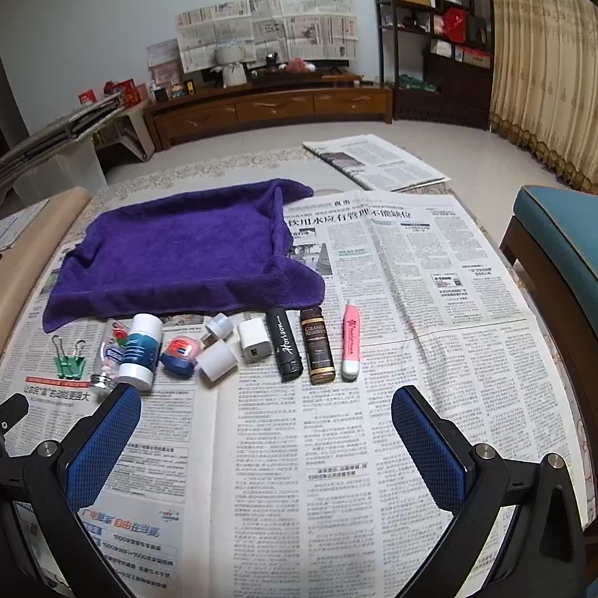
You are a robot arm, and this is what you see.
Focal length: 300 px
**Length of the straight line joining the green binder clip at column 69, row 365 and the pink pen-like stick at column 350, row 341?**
Straight line: 12.4 inches.

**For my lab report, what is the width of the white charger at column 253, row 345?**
Best guess: 1.1 inches.

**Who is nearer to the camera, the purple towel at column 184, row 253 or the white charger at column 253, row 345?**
It's the white charger.

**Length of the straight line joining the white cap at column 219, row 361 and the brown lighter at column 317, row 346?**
Around 3.5 inches, point to point.

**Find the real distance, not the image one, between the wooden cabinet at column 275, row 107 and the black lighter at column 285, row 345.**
The distance is about 80.4 inches.

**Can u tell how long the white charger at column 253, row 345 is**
1.6 inches end to end.

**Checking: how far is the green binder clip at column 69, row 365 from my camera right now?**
Its depth is about 11.3 inches.

